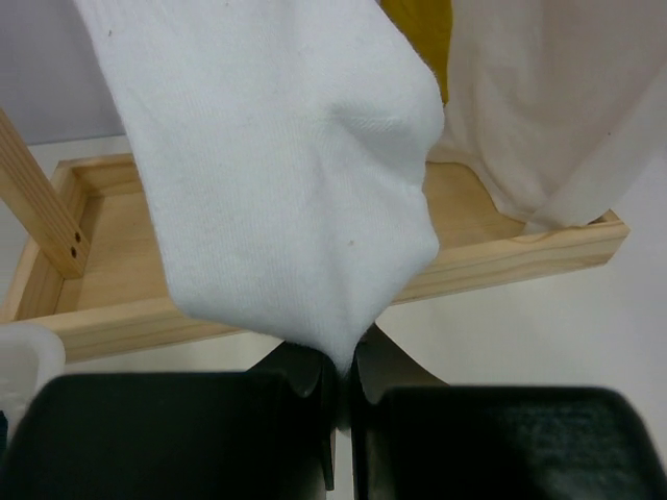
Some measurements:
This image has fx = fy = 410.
Input: distance camera the spot at pixel (427, 224)
Answer in inches. Number only.
Output: 4.5
Input: Depth of the spot seen at (281, 177) from the viewer, in inches? Number only.
Output: 3.5
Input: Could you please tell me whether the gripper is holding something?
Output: Yes, the gripper is holding a piece of white fabric.
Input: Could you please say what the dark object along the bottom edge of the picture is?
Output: The gripper's black fingers
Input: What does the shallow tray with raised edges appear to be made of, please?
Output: Light-coloured wood
